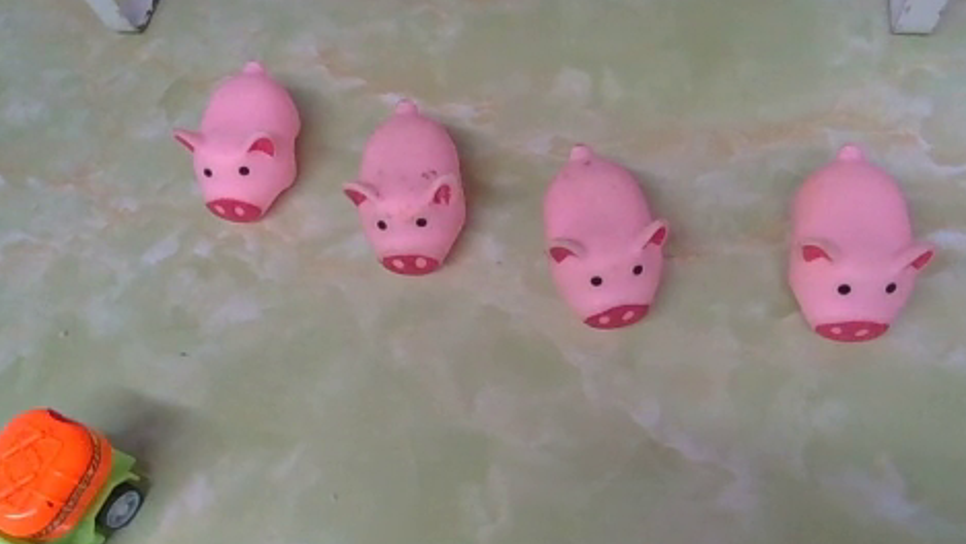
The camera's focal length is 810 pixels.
If the image were mistakenly rotated a full 360 degrees, which side of centre would the pig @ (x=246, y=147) land on, right or left? Return JSON. Answer: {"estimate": "left"}
If things can only be pushed rightward in the camera's view, which of the orange-topped truck or the pig should be pushed to widen the gap between them? Return JSON. Answer: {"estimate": "the pig"}
